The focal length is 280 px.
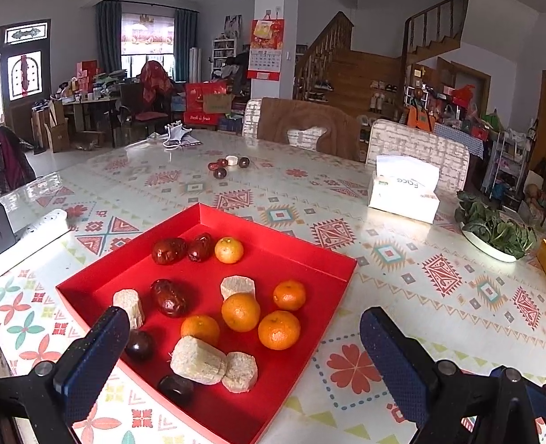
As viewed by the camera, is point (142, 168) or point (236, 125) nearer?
point (142, 168)

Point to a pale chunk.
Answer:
(229, 164)

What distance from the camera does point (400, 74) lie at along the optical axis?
2.674 metres

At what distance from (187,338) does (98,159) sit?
0.689 metres

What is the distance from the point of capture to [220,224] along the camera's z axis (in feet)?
1.245

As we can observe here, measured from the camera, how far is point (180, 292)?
0.245m

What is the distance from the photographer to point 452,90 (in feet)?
7.862

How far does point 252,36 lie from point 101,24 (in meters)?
3.844

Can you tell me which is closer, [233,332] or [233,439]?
[233,439]

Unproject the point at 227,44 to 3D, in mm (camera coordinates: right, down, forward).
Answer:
(-1024, -4460, 5798)

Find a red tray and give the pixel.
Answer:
(245,418)

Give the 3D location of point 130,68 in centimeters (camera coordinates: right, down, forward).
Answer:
(-301.7, -340.9, 475.2)

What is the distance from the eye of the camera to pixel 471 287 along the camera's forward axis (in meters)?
0.326

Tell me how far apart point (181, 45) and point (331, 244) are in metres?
7.281

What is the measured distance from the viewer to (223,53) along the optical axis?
19.483 ft

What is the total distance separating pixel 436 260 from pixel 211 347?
36.3cm

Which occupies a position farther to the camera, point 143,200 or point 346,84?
point 346,84

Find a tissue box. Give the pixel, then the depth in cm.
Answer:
(404, 190), 47.1 cm

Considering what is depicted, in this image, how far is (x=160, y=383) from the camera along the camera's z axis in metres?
0.166

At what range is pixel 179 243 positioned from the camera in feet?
1.039
